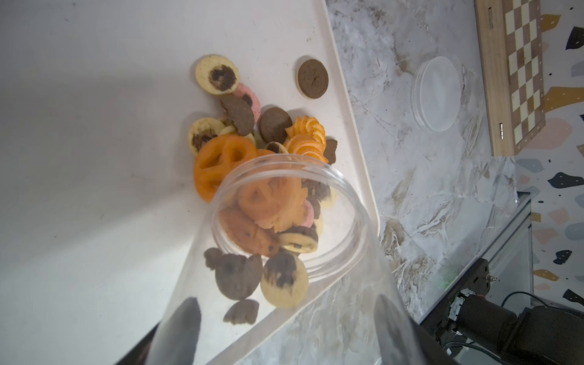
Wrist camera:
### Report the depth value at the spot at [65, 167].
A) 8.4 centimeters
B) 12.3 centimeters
B

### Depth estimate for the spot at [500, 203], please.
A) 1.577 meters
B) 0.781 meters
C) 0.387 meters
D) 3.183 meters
C

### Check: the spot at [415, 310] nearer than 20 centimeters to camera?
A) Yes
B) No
B

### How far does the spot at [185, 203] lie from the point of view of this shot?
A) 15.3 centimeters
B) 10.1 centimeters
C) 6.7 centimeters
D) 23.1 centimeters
A

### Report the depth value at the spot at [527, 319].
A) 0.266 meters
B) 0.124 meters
A

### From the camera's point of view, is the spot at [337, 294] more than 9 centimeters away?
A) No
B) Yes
A

